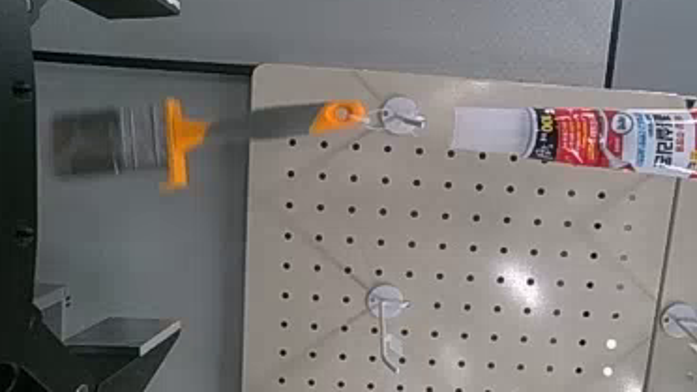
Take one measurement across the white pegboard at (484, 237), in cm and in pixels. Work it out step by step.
True span ~ 38.7 cm
Edge pixels: (250, 227), (664, 245)
Span in pixels = sqrt((664 - 250)**2 + (245 - 227)**2) = 414 px
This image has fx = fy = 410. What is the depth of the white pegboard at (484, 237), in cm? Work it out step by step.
Depth = focal length * true span / span in pixels = 410 * 38.7 / 414 = 38.3 cm
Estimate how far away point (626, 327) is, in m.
0.39
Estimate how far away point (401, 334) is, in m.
0.39
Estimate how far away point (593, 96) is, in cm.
36.2
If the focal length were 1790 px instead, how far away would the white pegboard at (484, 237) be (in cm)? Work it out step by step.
Depth = focal length * true span / span in pixels = 1790 * 38.7 / 414 = 167.3 cm
